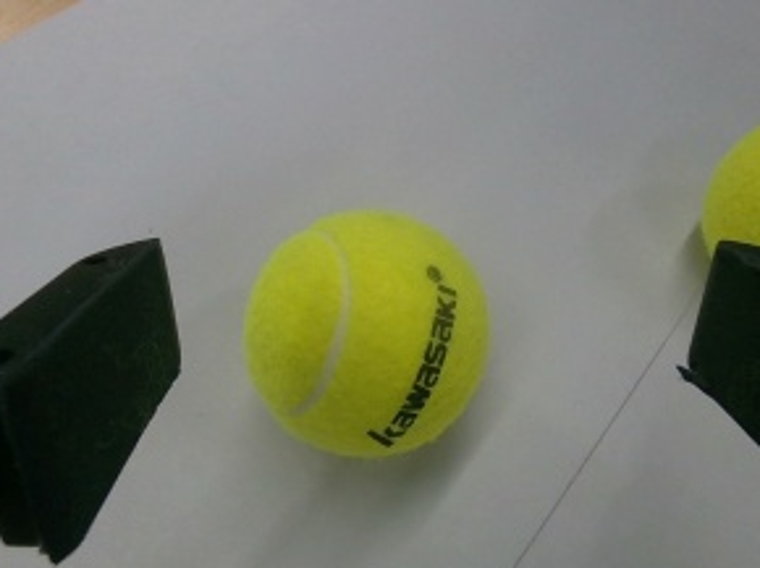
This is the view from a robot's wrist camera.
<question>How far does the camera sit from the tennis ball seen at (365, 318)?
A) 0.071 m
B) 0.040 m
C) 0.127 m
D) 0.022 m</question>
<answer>C</answer>
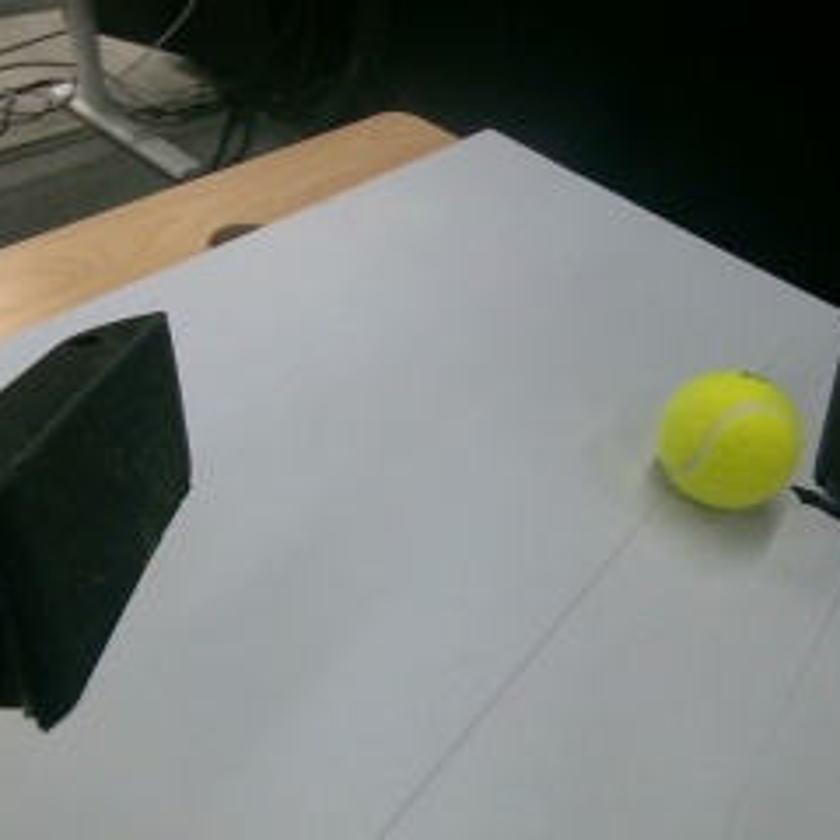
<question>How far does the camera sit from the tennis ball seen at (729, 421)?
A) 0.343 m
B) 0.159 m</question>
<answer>A</answer>
